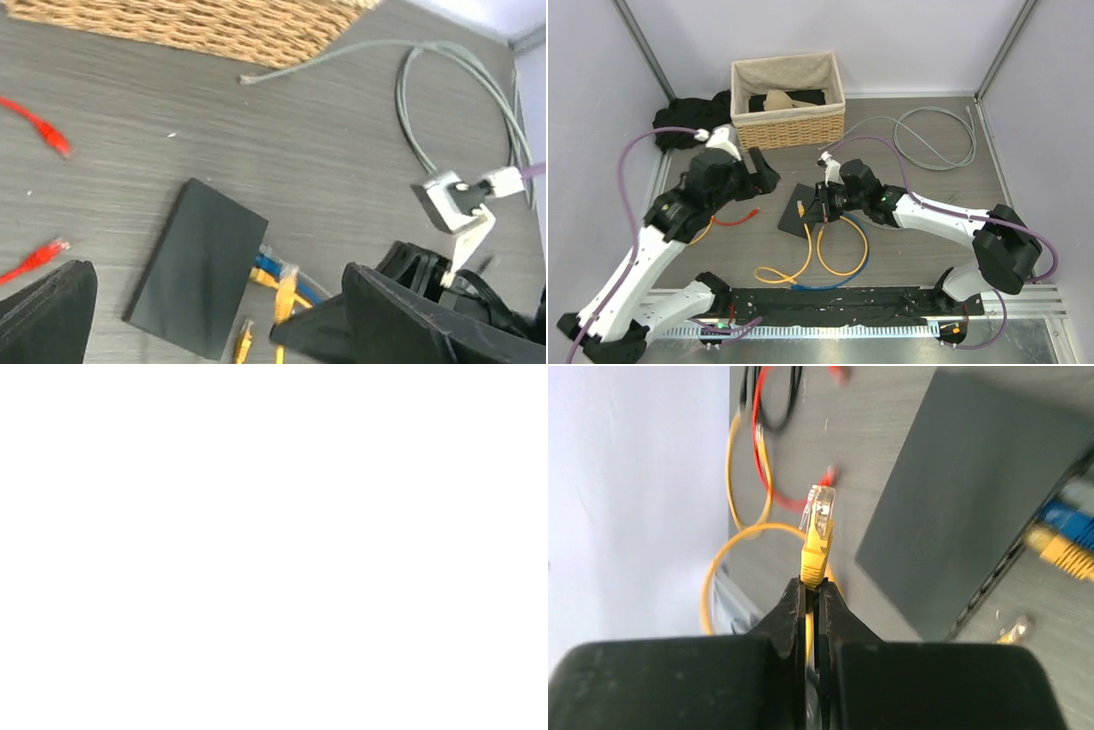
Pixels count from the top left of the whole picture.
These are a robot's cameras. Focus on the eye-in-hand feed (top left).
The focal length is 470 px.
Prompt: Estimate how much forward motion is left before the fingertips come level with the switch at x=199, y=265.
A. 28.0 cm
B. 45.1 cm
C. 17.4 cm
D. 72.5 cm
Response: C

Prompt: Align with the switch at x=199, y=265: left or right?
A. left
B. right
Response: A

